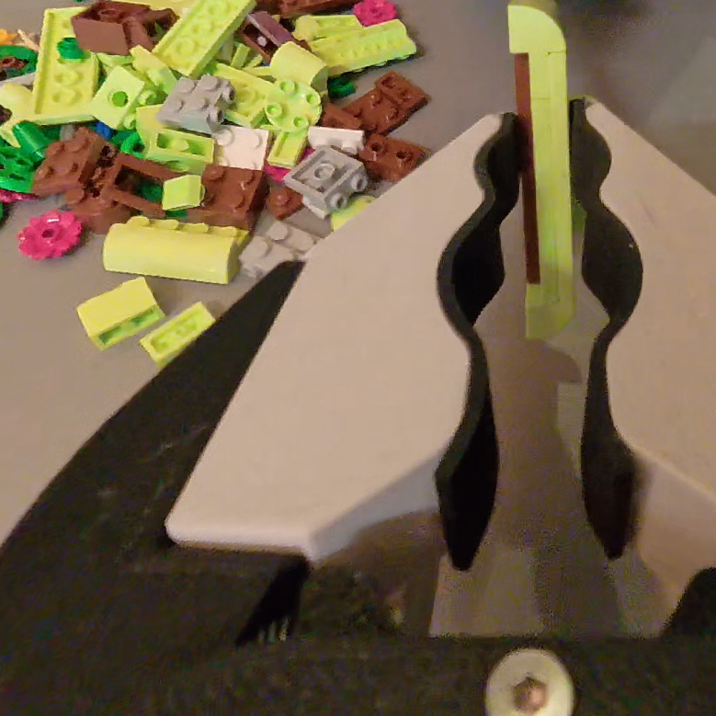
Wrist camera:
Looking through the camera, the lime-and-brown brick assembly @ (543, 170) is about 13cm away.
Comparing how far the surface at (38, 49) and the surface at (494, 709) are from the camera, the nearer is the surface at (494, 709).
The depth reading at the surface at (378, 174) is 22cm.
